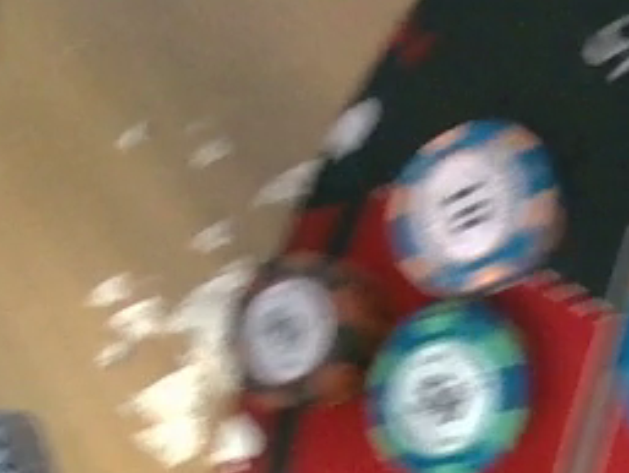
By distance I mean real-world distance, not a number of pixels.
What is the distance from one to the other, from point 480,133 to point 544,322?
0.158 ft

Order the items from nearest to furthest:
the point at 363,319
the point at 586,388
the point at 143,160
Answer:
1. the point at 586,388
2. the point at 363,319
3. the point at 143,160

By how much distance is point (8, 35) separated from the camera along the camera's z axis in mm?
395

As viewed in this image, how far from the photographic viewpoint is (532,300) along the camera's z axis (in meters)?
0.232

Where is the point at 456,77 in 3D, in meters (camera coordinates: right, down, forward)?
(0.038, -0.043, 0.260)

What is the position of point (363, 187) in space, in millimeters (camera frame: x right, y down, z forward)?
(14, -13, 272)

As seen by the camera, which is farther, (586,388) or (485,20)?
(485,20)

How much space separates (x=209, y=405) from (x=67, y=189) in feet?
0.344

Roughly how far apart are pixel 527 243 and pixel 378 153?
66mm

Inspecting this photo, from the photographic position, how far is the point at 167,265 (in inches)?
12.49

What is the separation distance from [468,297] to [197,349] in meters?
0.098

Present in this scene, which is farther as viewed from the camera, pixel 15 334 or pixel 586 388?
pixel 15 334

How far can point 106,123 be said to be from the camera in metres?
0.350

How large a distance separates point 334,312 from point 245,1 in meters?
0.123

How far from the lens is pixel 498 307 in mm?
237

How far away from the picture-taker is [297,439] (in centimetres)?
26.8

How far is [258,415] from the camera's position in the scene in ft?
0.915

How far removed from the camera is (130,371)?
12.52 inches

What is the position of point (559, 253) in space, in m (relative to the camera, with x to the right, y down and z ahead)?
(0.060, 0.004, 0.230)

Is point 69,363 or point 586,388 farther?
point 69,363

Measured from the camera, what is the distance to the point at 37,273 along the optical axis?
1.170ft

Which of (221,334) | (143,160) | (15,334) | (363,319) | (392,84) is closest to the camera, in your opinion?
(363,319)

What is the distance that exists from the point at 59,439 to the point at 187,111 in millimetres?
116
